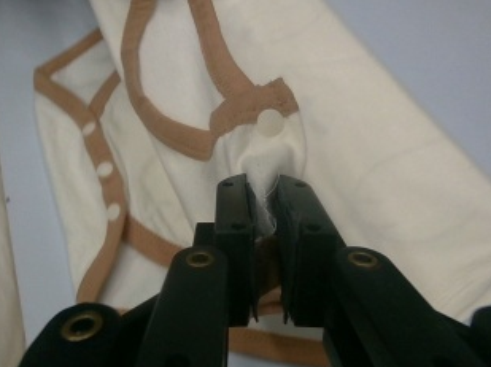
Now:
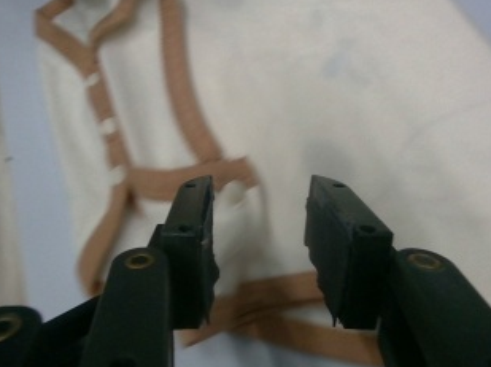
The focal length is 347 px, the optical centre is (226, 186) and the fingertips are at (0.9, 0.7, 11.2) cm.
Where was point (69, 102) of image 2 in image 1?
[66, 150]
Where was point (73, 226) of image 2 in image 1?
[71, 258]
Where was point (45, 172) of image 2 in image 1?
[43, 212]
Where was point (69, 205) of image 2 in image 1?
[67, 240]
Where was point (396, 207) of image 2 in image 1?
[355, 232]
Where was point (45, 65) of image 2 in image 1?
[43, 117]
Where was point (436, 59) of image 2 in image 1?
[378, 113]
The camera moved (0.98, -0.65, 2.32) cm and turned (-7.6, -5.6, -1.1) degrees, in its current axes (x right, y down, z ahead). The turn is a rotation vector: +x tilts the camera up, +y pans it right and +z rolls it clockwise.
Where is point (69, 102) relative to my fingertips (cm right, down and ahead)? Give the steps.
Match in image 1: (66, 150)
Lens distortion: small
Without the rotation = (66, 150) rotated by (7.6, 5.6, 1.1) degrees = (104, 102)
Shift in x = 104 − 69 = 35 px
Pixels from centre = 104 − 226 = -122 px
Depth = (focal length × move right − pixels from centre × move ahead) ÷ shift = (347 × 0.98 − (-122) × 2.32) ÷ 35 = (340.06 − (-283.04)) ÷ 35 = 623.1 ÷ 35 = 17.8 cm
Right of the camera = (x − centre x) × depth ÷ focal length = (69 − 226) × 17.8 ÷ 347 = -8.1 cm
Down from the camera = (y − centre y) × depth ÷ focal length = (102 − 186) × 17.8 ÷ 347 = -4.3 cm
Offset = (right, down, depth) − fingertips = (-8.1, -4.3, 17.8) − (0.9, 0.7, 11.2) = (-9.0, -5.0, 6.6) cm
Between the fingers? no
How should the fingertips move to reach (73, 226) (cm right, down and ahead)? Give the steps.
Match in image 1: (71, 258)
Lens distortion: small
Without the rotation = (71, 258) rotated by (7.6, 5.6, 1.1) degrees = (112, 207)
Shift in x = 112 − 73 = 39 px
Pixels from centre = 112 − 226 = -114 px
Depth = (focal length × move right − pixels from centre × move ahead) ÷ shift = (347 × 0.98 − (-114) × 2.32) ÷ 39 = (340.06 − (-264.48)) ÷ 39 = 604.54 ÷ 39 = 15.5 cm
Right of the camera = (x − centre x) × depth ÷ focal length = (73 − 226) × 15.5 ÷ 347 = -6.8 cm
Down from the camera = (y − centre y) × depth ÷ focal length = (226 − 186) × 15.5 ÷ 347 = 1.8 cm
Offset = (right, down, depth) − fingertips = (-6.8, 1.8, 15.5) − (0.9, 0.7, 11.2) = (-7.7, 1.1, 4.3) cm
Between the fingers? no
